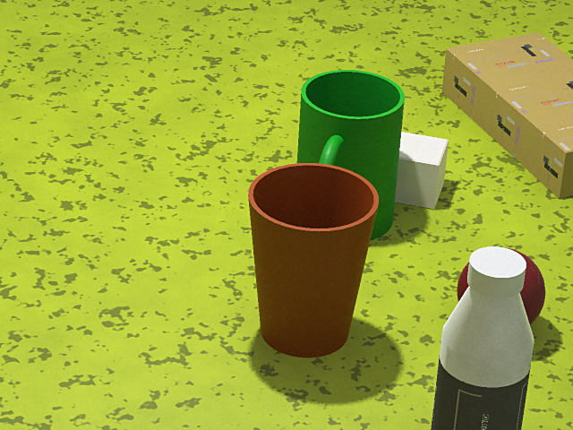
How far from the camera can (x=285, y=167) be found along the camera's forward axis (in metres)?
1.16

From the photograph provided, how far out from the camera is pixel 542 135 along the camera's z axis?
134.3 cm

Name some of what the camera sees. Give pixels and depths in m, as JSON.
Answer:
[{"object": "mug", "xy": [354, 135], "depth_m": 1.228}, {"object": "box", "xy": [519, 101], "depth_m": 1.379}]

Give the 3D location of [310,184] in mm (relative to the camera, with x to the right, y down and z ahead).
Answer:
(15, -20, 1165)

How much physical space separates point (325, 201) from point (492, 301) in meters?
0.22

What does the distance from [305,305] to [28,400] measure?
0.18 meters

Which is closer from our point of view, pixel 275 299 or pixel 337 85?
pixel 275 299

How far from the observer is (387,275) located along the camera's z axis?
1.24 m

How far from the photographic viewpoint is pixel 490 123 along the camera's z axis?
55.48 inches

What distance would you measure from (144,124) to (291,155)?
11.8 cm

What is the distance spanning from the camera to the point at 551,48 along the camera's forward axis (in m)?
1.46

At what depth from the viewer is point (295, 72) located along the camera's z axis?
148.9cm

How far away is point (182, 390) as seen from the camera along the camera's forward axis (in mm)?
1124

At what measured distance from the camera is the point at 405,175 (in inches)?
51.51

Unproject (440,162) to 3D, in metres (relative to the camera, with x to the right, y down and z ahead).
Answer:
(0.109, -0.037, 1.301)

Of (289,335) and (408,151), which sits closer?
(289,335)

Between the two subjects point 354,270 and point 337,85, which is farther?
point 337,85

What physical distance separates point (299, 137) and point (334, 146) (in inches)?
2.07
